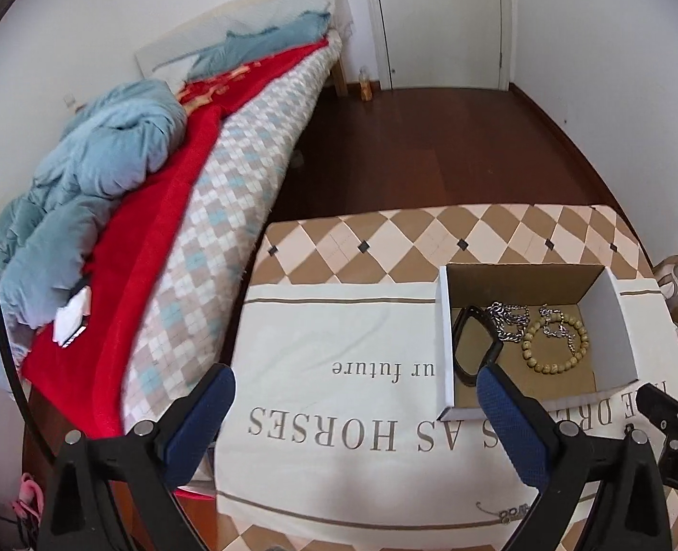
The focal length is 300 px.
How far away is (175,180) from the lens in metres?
0.462

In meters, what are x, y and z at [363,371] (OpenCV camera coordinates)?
(0.023, 0.092, 0.270)

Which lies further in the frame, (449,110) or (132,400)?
(449,110)

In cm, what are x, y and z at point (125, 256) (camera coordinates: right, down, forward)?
(-34.0, -3.1, 37.6)

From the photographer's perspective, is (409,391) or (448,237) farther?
(448,237)

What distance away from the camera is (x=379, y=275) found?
12.97 inches

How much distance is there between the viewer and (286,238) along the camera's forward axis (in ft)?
1.293

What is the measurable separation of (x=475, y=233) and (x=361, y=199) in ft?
2.595

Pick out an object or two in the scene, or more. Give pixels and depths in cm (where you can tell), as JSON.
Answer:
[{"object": "bed", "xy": [171, 223], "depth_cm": 41.4}, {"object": "wooden bead bracelet", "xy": [556, 342]}, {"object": "open cardboard box", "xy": [620, 323]}, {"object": "door", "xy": [443, 17]}, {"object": "black watch", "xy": [470, 342], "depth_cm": 26.1}]

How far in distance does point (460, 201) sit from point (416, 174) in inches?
9.01

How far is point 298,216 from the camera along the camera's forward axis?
110.4 cm

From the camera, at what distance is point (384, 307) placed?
305 millimetres

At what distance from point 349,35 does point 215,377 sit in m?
2.071

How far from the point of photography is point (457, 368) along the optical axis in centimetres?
24.0

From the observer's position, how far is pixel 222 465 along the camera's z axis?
0.235m

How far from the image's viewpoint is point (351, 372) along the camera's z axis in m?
0.273

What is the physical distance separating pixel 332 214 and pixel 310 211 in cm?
9.2

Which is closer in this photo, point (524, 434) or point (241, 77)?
point (524, 434)
